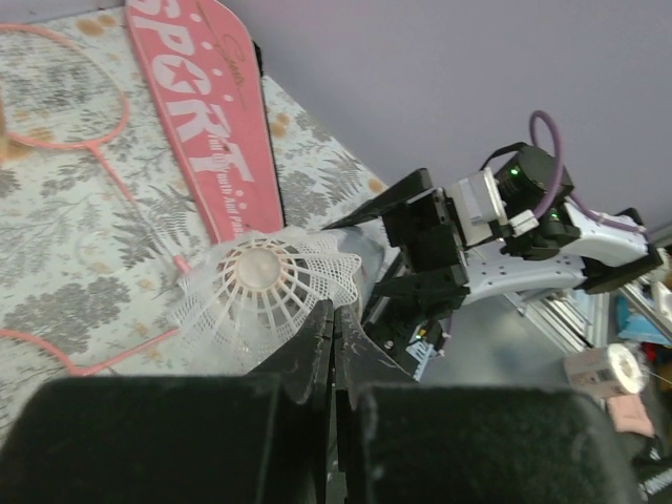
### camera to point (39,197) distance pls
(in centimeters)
52.9

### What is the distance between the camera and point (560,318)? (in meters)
1.027

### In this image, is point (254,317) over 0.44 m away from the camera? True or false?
false

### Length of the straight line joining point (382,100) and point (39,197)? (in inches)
24.9

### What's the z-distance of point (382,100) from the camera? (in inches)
33.6

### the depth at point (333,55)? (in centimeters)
84.6

